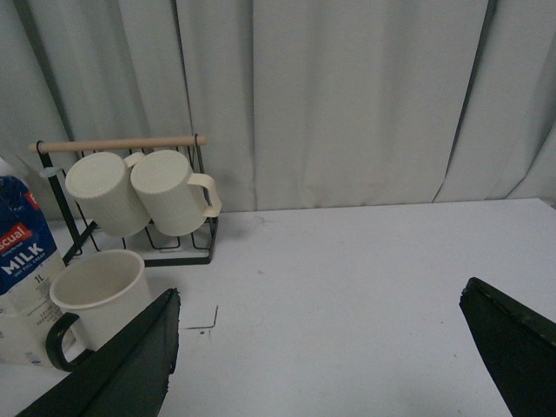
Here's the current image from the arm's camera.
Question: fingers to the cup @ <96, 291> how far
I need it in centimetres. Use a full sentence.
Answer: The cup @ <96, 291> is located 39.4 centimetres from the end effector's fingertips.

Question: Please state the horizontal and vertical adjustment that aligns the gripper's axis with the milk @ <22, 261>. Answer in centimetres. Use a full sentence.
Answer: The alignment correction needed for the milk @ <22, 261> in the gripper frame is 25.5 centimetres left and 13.6 centimetres down.

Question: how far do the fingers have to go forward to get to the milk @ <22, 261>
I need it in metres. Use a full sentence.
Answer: Ignoring sideways offset, the milk @ <22, 261> is ahead of the fingertips along the tool axis by 0.185 metres.

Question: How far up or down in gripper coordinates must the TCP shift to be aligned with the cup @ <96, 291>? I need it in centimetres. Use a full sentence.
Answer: The gripper's vertical error to the cup @ <96, 291>, expressed in its own frame, is 22.0 centimetres down.

